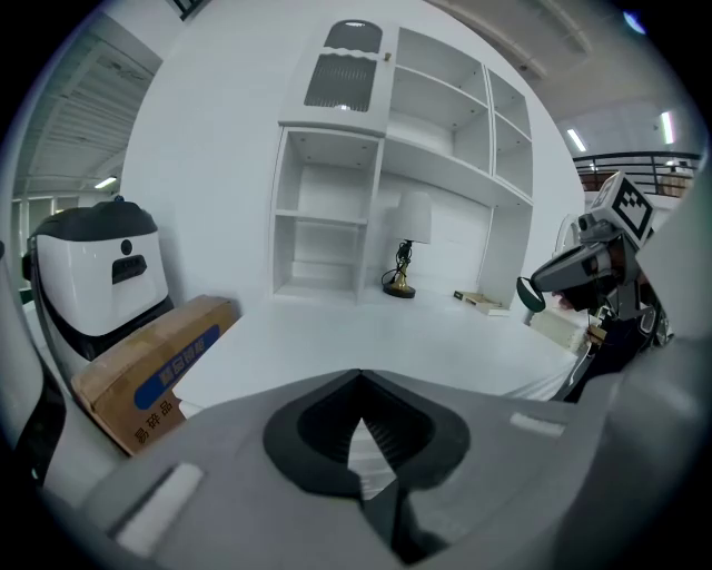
Question: Range to pixel [353, 190], in millimeters? Roughly is fine.
Answer: About 632 millimeters.

Question: I want to know how far pixel [373, 422] is from the camera. Measure in millimeters. Roughly is fine.
Answer: About 89 millimeters.

Question: What's the distance to pixel [473, 384] from the camera position, in millimeters? Roughly is fine.
Answer: About 231 millimeters.

Question: distance camera pixel [402, 333]
Measure in millimeters. Roughly is fine.
Answer: About 385 millimeters.

Question: Where along the depth axis is pixel [318, 390], counting from the camera, in millimeters? Roughly is fine.
Answer: About 77 millimeters.

